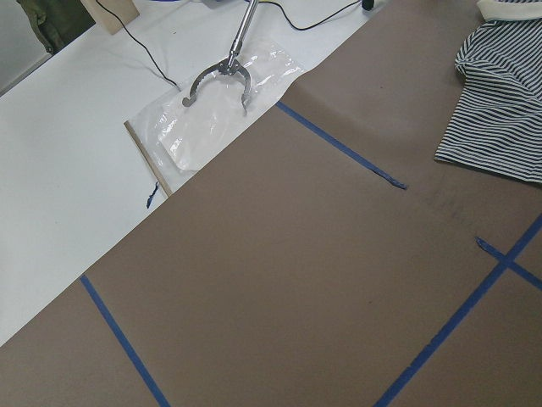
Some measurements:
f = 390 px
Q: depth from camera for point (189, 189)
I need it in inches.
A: Roughly 23.9 in.
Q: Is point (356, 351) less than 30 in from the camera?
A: Yes.
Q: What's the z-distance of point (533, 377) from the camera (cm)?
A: Roughly 40.1 cm.
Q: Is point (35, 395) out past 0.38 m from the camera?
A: Yes.
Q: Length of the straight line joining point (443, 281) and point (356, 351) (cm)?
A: Roughly 13.1 cm.
